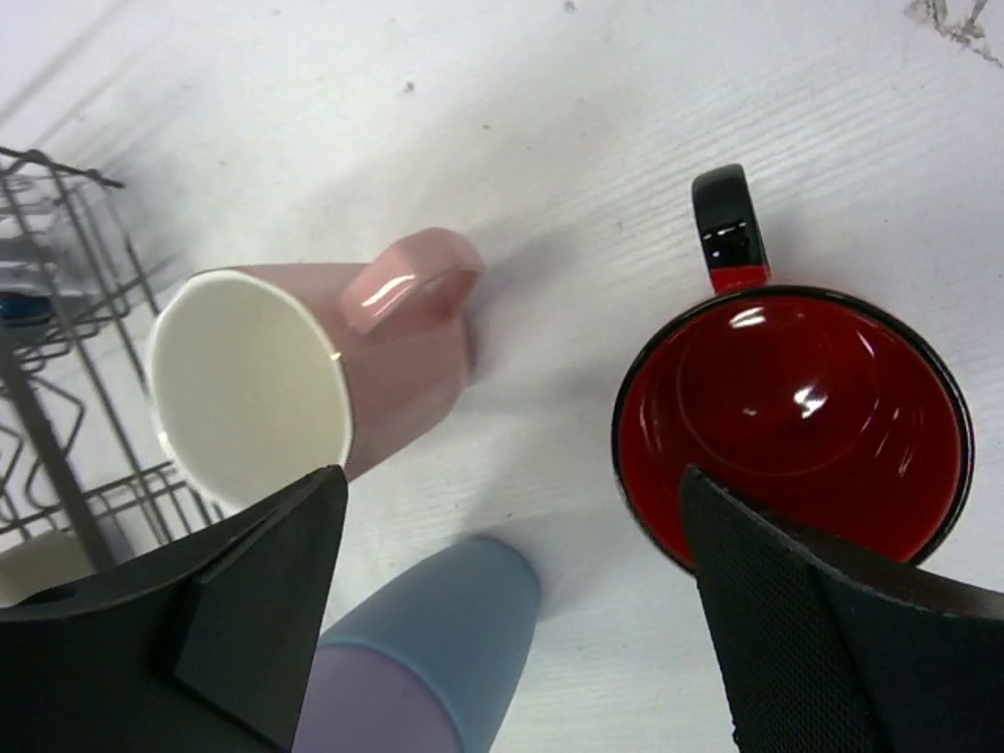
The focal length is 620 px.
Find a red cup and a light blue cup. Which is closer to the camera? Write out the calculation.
Red cup: at (800, 392), depth ~ 22.7 cm
Light blue cup: at (416, 673), depth ~ 19.9 cm
Comparison: 19.9 < 22.7
Answer: light blue cup
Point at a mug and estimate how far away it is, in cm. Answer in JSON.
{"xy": [291, 369], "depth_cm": 22.0}
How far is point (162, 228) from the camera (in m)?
0.331
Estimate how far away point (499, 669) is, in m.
0.232
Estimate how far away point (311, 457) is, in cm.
21.2
